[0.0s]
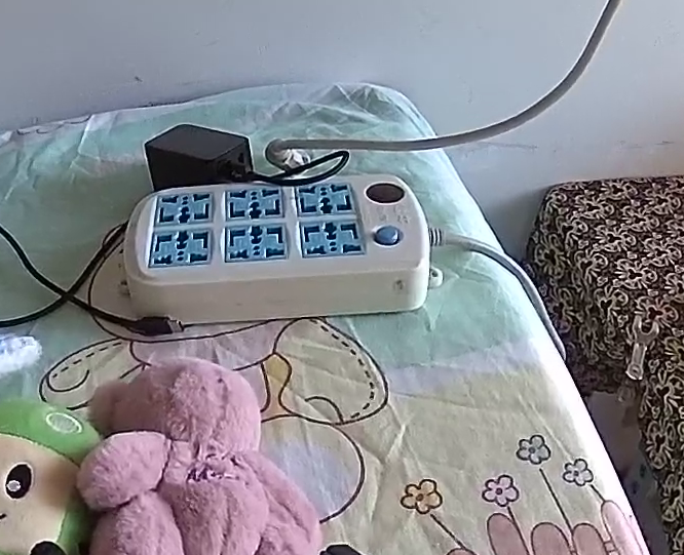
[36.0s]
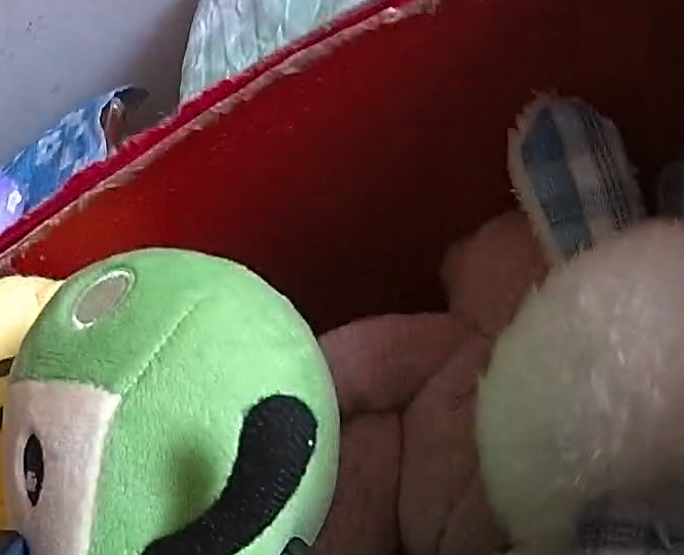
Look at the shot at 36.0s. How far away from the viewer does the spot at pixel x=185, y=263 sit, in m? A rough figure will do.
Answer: About 0.13 m
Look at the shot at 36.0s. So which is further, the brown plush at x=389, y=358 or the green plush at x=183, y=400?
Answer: The brown plush
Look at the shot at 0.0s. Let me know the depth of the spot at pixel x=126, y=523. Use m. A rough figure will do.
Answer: About 0.25 m
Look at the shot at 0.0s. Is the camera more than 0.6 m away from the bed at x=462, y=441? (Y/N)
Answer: N
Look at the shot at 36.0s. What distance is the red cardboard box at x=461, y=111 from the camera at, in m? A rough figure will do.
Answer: About 0.19 m
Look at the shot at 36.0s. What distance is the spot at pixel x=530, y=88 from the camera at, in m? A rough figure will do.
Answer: About 0.18 m
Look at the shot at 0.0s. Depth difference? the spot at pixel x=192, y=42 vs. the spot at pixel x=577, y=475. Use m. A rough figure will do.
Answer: About 0.25 m
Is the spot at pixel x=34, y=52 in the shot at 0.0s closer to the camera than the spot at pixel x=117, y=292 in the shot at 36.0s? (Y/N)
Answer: N
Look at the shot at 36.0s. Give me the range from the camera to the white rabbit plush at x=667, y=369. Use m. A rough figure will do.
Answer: About 0.12 m
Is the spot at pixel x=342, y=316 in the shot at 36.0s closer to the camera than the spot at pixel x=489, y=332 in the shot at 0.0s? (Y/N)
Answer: Y
